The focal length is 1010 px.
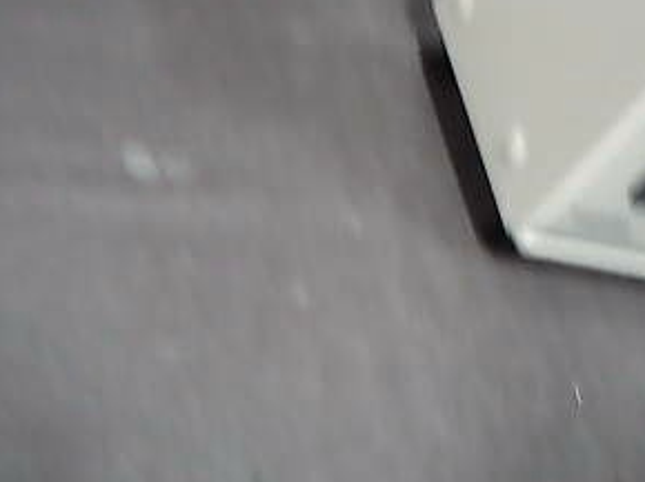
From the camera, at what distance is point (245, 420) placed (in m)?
0.410

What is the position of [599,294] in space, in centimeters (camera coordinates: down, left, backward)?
(3.0, -15.7, -56.8)

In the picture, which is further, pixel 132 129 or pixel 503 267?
pixel 503 267

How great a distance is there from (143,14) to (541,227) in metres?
0.236

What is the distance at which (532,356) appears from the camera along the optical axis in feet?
1.673

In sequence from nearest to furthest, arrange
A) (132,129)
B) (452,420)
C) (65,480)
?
(65,480) → (452,420) → (132,129)

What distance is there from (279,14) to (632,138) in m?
0.231

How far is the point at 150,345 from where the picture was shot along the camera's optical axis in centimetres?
41.4

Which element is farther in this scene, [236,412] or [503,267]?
[503,267]

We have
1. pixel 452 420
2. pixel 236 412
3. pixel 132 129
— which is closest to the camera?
pixel 236 412

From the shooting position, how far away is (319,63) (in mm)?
593

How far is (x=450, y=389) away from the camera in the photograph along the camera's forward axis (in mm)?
470

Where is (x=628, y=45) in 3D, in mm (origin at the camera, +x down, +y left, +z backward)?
(-87, -137, -460)

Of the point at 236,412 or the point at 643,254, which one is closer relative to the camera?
the point at 236,412

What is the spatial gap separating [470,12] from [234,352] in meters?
0.263

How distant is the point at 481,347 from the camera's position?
0.499m

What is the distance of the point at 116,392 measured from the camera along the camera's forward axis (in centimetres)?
39.4

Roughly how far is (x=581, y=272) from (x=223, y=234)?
0.720ft

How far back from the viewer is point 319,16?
0.623 meters

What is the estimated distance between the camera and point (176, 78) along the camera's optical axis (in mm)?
530

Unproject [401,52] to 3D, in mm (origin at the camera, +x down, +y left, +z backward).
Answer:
(-116, -49, -637)

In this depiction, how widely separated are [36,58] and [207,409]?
0.197 m

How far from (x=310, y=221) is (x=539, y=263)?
0.141 meters
